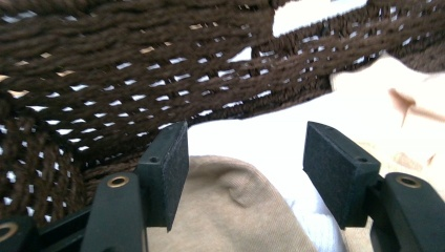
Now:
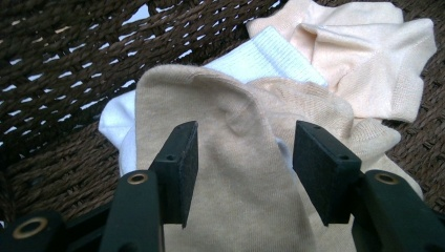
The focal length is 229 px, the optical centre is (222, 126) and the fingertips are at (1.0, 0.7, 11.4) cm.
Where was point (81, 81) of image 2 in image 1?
[172, 106]
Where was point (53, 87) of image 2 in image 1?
[148, 108]
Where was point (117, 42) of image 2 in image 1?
[216, 77]
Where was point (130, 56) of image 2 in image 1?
[221, 90]
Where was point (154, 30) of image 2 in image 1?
[251, 71]
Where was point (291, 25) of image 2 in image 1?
[378, 85]
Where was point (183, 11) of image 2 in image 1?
[281, 57]
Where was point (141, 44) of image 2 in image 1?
[236, 82]
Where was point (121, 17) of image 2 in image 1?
[228, 56]
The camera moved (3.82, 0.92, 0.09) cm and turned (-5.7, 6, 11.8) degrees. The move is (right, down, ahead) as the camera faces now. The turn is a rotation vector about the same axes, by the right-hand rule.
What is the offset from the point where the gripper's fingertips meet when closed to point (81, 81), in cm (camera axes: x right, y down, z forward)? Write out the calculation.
In image 1: (172, 106)
Lens distortion: small
Without the rotation = (172, 106) rotated by (5.7, -6, -11.8) degrees = (140, 96)
Shift in x = 140 − 81 = 59 px
Pixels from centre = 140 − 222 = -82 px
Depth = (focal length × move right − pixels from centre × move ahead) ÷ shift = (229 × 3.82 − (-82) × 0.09) ÷ 59 = (874.78 − (-7.38)) ÷ 59 = 882.16 ÷ 59 = 15.0 cm
Right of the camera = (x − centre x) × depth ÷ focal length = (81 − 222) × 15.0 ÷ 229 = -9.2 cm
Down from the camera = (y − centre y) × depth ÷ focal length = (81 − 126) × 15.0 ÷ 229 = -2.9 cm
Offset = (right, down, depth) − fingertips = (-9.2, -2.9, 15.0) − (1.0, 0.7, 11.4) = (-10.2, -3.6, 3.6) cm
If I closed now, would that point be between the fingertips? no
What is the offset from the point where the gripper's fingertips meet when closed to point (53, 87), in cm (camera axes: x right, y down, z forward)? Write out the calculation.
In image 1: (148, 108)
Lens distortion: small
Without the rotation = (148, 108) rotated by (5.7, -6, -11.8) degrees = (115, 103)
Shift in x = 115 − 53 = 62 px
Pixels from centre = 115 − 222 = -107 px
Depth = (focal length × move right − pixels from centre × move ahead) ÷ shift = (229 × 3.82 − (-107) × 0.09) ÷ 62 = (874.78 − (-9.63)) ÷ 62 = 884.41 ÷ 62 = 14.3 cm
Right of the camera ≈ -10.7 cm
Down from the camera ≈ -2.4 cm
Offset = (right, down, depth) − fingertips = (-10.7, -2.4, 14.3) − (1.0, 0.7, 11.4) = (-11.7, -3.1, 2.9) cm
If I closed now, would that point be between the fingertips? no
